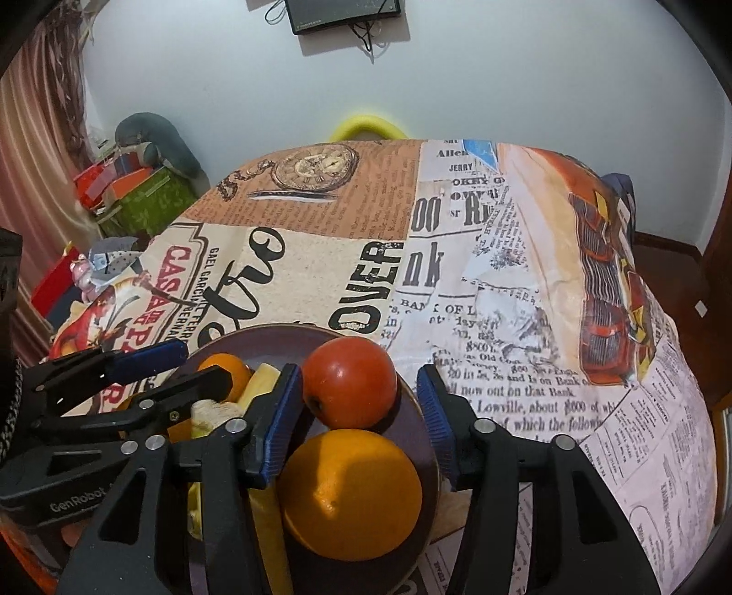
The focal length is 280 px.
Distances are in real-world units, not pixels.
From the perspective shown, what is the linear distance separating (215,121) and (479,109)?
3.779 feet

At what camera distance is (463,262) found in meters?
0.239

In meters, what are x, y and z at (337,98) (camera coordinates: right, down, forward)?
(-0.080, -0.800, 0.894)

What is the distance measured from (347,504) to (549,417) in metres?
0.123

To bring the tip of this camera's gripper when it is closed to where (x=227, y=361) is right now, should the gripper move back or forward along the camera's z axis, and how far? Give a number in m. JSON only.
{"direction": "forward", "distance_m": 0.028}

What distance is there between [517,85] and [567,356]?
1.083 m

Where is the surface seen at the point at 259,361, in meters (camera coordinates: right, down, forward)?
(-0.064, 0.038, 0.176)

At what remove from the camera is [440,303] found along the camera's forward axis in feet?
0.725

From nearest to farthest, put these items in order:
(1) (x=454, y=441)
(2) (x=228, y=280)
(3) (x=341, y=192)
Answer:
(1) (x=454, y=441) < (2) (x=228, y=280) < (3) (x=341, y=192)

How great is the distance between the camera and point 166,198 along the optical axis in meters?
1.129

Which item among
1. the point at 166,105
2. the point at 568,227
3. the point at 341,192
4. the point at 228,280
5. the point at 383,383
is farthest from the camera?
the point at 166,105

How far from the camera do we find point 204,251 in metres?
0.314

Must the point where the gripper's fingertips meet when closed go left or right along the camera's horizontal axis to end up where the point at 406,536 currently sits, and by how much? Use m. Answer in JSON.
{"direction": "right", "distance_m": 0.019}

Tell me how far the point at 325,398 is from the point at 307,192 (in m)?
0.302

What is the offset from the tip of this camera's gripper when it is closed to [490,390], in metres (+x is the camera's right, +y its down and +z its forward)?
(0.079, 0.016, 0.024)

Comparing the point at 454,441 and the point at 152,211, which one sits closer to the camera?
the point at 454,441

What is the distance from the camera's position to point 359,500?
0.286 ft

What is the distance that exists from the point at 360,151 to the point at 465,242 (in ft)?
0.807

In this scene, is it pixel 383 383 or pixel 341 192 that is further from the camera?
pixel 341 192

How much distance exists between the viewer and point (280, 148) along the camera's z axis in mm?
1096

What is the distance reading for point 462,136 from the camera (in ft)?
2.994

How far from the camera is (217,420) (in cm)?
9.5

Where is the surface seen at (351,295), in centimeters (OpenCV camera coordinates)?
(-0.5, -0.7, 24.4)

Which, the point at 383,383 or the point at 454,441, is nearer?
the point at 454,441

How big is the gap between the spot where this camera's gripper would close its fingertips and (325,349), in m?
0.023

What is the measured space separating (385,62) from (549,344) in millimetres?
1080

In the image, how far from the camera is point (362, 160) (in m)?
0.378
